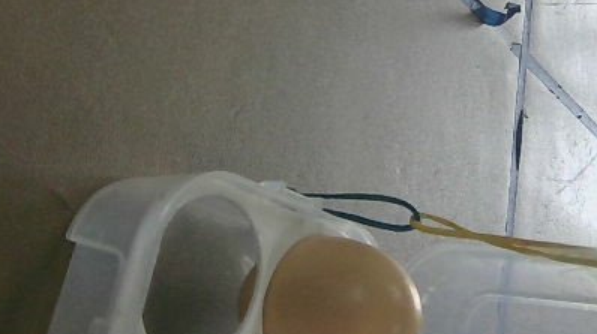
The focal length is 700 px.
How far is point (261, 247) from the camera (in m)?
0.201
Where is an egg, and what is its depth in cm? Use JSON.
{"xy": [341, 304], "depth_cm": 19.7}
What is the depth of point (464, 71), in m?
0.387
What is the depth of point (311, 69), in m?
0.277
